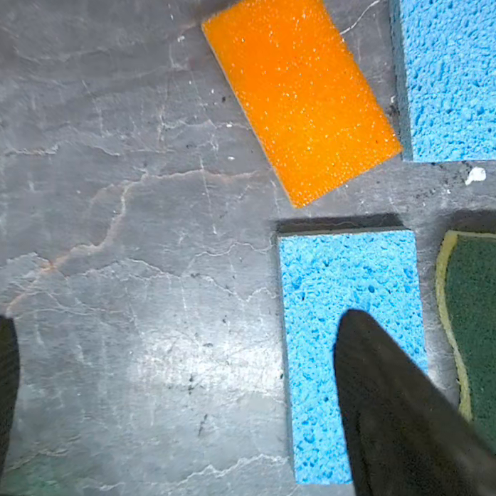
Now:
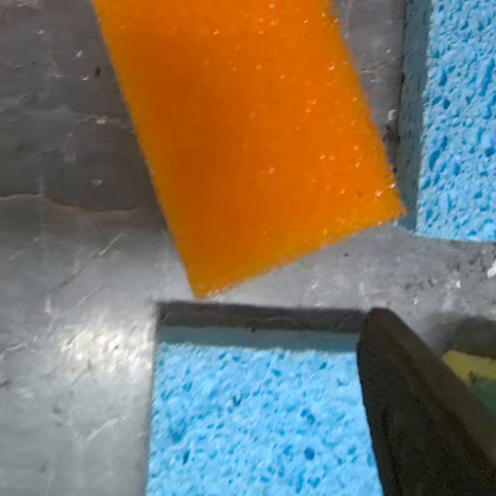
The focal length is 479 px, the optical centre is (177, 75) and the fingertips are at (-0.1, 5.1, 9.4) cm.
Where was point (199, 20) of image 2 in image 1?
[277, 63]
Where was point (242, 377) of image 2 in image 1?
[327, 250]
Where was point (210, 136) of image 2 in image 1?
[291, 122]
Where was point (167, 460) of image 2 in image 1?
[293, 299]
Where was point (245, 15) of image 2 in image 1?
[301, 56]
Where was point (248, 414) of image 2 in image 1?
[334, 270]
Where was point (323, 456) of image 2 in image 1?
[379, 289]
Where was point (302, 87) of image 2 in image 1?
[337, 90]
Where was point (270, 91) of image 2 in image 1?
[320, 94]
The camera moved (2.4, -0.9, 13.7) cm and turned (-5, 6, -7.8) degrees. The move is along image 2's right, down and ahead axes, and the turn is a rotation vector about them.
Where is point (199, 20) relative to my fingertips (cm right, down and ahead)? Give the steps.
In image 1: (277, 63)
Lens distortion: small
With the camera's turn undone = (277, 63) rotated by (5, -6, 7.8) degrees = (230, 32)
Shift in x = 230 - 199 = 31 px
Pixels from centre = 230 - 177 = 53 px
Depth = (focal length * move right - pixels from centre * move ahead) / shift = (479 * 2.4 - 53 * 13.7) / 31 = (1149.6 - 726.1) / 31 = 423.5 / 31 = 13.7 cm
Right of the camera = (x - centre x) * depth / focal length = (199 - 177) * 13.7 / 479 = 0.6 cm
Down from the camera = (y - centre y) * depth / focal length = (20 - 75) * 13.7 / 479 = -1.6 cm
Offset = (right, down, depth) - fingertips = (0.6, -1.6, 13.7) - (-0.1, 5.1, 9.4) = (0.7, -6.7, 4.3) cm
Would closing now pinch that exact spot? no
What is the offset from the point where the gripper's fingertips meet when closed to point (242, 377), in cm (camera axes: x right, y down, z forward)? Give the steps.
In image 1: (327, 250)
Lens distortion: small
With the camera's turn undone = (327, 250) rotated by (5, -6, 7.8) degrees = (249, 215)
Shift in y = 215 - 377 = -162 px
Pixels from centre = 215 - 75 = 140 px
Depth = (focal length * move down - pixels from centre * move ahead) / shift = (479 * (-0.9) - 140 * 13.7) / (-162) = (-431.1 - 1918) / (-162) = -2349.1 / (-162) = 14.5 cm
Right of the camera ~ 2.0 cm
Down from the camera ~ 8.6 cm
Offset = (right, down, depth) - fingertips = (2.0, 8.6, 14.5) - (-0.1, 5.1, 9.4) = (2.1, 3.5, 5.1) cm
Would closing now pinch that exact spot? no
